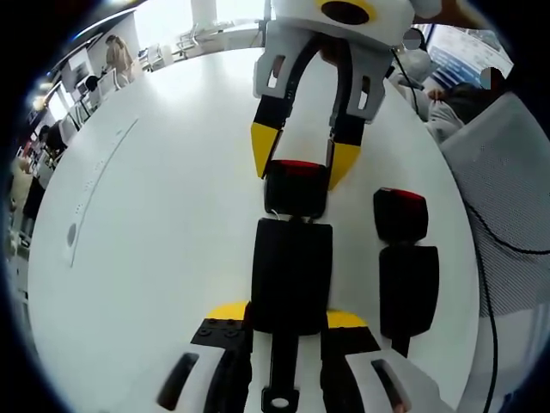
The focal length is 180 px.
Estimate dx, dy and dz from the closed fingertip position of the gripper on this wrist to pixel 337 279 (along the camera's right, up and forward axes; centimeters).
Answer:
(3.8, 1.3, 1.5)

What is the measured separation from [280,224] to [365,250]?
0.259 feet

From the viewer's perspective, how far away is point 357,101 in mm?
107

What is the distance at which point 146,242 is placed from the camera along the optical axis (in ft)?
0.42

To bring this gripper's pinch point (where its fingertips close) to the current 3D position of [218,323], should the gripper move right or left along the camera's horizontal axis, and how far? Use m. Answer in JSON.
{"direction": "left", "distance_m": 0.038}

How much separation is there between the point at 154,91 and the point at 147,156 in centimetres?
26.6

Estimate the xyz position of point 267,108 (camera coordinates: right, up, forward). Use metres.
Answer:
(-0.011, 0.082, 0.117)

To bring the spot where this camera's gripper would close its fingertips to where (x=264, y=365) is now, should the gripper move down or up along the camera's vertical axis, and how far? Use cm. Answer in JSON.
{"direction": "down", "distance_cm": 4.9}

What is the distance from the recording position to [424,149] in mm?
208

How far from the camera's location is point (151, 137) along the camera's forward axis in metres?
0.18

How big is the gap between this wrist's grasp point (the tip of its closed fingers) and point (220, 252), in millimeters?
64

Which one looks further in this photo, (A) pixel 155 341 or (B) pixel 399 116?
(B) pixel 399 116

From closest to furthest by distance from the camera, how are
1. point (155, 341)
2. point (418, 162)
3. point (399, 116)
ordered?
1. point (155, 341)
2. point (418, 162)
3. point (399, 116)

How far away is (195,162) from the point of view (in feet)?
0.55

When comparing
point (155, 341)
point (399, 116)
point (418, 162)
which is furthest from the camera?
point (399, 116)

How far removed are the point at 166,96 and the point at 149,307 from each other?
1.169ft

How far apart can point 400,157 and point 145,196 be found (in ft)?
1.00

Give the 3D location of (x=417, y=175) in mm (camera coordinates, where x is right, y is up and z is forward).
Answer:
(173, 57, 183)

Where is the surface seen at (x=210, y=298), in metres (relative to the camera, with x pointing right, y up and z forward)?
(-0.054, -0.058, 0.119)

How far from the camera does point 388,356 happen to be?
0.05 metres

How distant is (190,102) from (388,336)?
0.38 metres

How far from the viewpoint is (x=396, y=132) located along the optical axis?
0.704 ft

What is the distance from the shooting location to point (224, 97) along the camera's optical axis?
0.728 ft

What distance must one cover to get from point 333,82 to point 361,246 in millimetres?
312

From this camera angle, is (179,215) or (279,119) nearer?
(279,119)

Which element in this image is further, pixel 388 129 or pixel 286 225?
pixel 388 129

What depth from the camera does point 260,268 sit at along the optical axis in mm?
107
